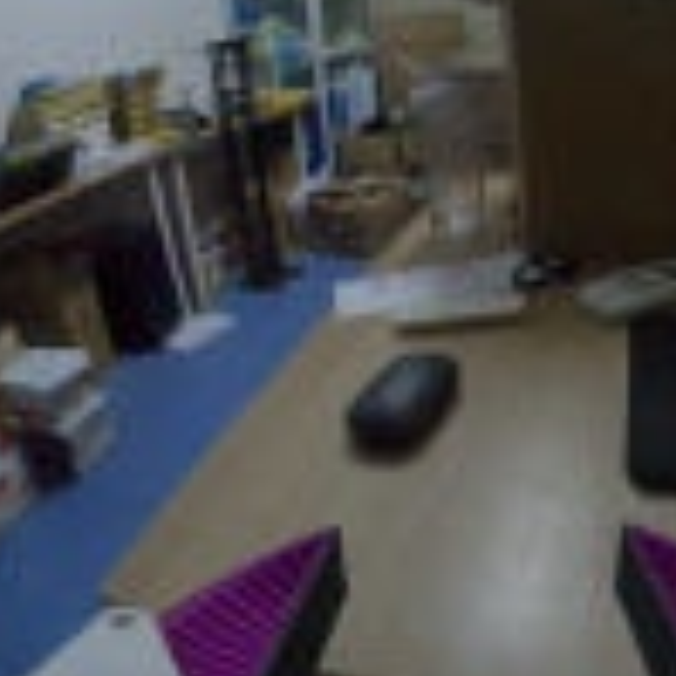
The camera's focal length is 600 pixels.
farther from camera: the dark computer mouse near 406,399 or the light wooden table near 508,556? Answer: The dark computer mouse
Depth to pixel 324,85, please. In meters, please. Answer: 3.187 m
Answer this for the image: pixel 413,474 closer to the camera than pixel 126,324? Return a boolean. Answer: True
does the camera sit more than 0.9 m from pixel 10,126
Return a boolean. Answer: True
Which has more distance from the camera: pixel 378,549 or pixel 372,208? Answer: Pixel 372,208
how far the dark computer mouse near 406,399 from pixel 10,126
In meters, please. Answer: 2.372 m
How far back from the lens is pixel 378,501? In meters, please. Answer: 0.342 m
